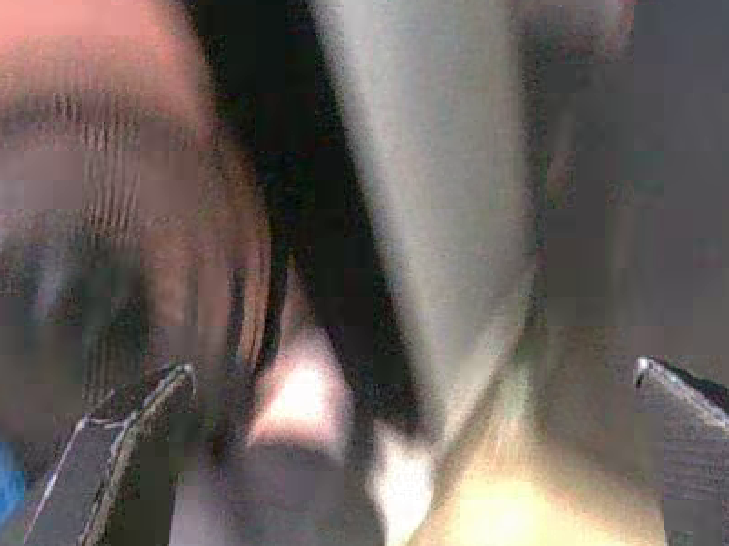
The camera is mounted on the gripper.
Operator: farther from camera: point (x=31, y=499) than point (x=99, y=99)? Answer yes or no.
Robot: No.
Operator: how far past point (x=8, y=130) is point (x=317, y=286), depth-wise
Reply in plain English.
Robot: About 27.7 cm further away.
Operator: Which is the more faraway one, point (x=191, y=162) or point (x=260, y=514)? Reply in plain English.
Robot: Probably point (x=260, y=514).
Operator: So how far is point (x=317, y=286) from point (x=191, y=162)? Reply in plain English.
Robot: Best guess: 23.2 cm.
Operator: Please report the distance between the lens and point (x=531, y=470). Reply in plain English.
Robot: Estimated at 94.1 cm.
